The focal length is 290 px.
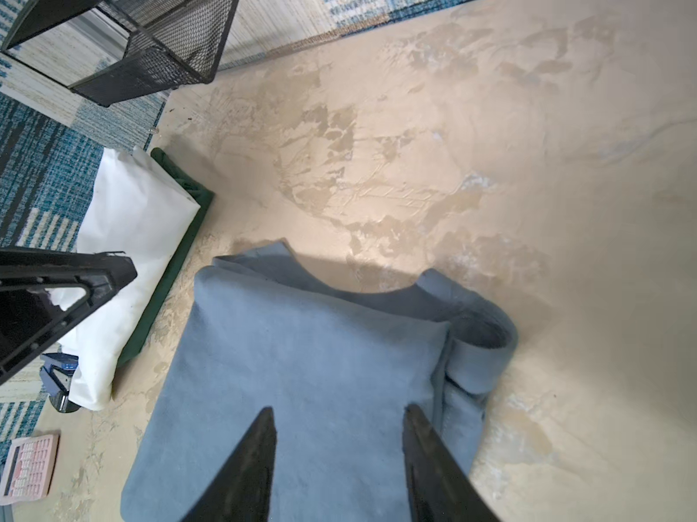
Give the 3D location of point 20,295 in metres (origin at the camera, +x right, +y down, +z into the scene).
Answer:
(-0.198, 0.019, 0.170)

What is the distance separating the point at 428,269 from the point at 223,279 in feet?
0.535

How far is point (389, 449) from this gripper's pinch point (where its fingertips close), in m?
0.078

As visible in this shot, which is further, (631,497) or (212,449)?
(212,449)

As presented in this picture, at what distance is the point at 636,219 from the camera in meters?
0.147

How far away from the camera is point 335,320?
0.174 m

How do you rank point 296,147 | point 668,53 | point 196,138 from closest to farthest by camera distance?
point 668,53, point 296,147, point 196,138

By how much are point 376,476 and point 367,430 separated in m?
0.021

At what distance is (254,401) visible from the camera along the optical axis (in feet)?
0.703

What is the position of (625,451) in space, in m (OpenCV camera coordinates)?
(0.117, 0.076, 0.129)

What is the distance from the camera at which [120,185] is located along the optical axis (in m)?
0.368

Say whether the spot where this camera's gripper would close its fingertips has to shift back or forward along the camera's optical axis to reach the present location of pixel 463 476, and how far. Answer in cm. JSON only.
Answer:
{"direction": "back", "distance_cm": 2.8}

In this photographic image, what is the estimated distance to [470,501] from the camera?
6.1cm

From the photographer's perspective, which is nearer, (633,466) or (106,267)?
(633,466)

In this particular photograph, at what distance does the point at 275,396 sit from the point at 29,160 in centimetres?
58.9

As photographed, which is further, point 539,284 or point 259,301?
point 259,301

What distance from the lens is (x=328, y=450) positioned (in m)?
0.173

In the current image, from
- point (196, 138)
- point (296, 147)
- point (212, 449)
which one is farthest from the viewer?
point (196, 138)

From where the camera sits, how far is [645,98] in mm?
157

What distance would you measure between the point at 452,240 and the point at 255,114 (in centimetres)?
29.0

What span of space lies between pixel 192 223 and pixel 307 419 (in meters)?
0.265

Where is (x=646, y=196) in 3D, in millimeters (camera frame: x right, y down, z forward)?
(144, -29, 147)

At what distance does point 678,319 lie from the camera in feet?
0.430

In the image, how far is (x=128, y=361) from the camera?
0.366m

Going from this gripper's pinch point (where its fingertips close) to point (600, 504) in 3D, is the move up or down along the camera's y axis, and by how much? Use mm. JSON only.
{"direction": "down", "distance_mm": 47}

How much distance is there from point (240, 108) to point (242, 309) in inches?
10.98

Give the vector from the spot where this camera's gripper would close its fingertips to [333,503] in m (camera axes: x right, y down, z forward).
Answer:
(-0.004, 0.078, 0.072)
